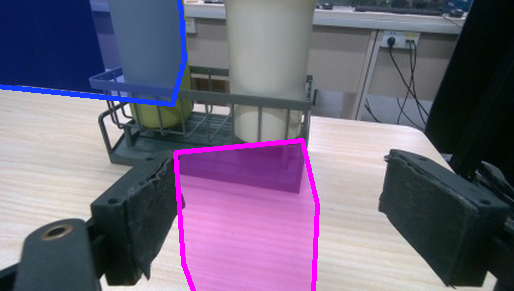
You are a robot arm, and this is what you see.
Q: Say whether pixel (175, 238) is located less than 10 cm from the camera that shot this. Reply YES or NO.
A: NO
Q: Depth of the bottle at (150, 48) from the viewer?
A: 25.6 cm
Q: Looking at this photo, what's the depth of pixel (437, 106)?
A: 116.4 cm
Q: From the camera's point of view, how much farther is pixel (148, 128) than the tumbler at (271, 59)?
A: 7.9 cm
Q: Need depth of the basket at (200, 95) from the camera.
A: 25.3 cm
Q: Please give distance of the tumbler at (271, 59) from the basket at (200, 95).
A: 7.5 cm
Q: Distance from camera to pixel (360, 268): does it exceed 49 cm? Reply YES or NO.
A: NO
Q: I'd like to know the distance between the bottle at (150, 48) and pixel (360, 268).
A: 27.3 cm
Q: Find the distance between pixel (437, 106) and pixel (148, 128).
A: 127.5 cm
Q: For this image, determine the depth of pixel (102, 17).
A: 158.7 cm
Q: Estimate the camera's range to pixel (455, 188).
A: 7.0 cm
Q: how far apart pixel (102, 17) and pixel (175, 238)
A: 182.1 cm
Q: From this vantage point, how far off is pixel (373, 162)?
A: 34.3 cm
